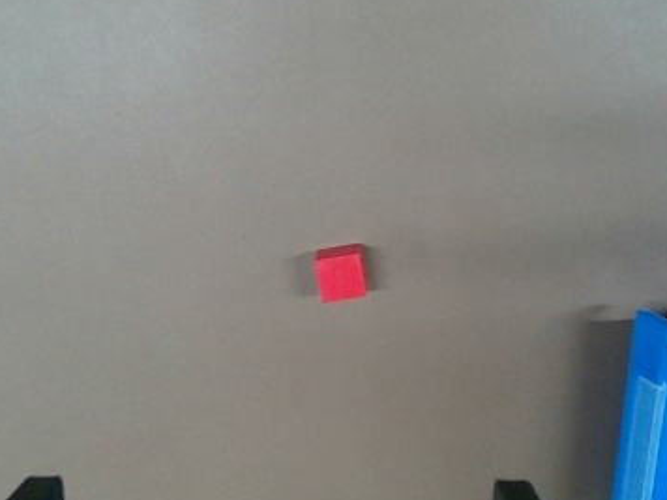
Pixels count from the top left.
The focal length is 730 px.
Please tell me the depth of the red cube as seen from the camera. Measure in mm.
about 569 mm
Compared to 27 mm, is the red cube wider? Return a boolean.
true
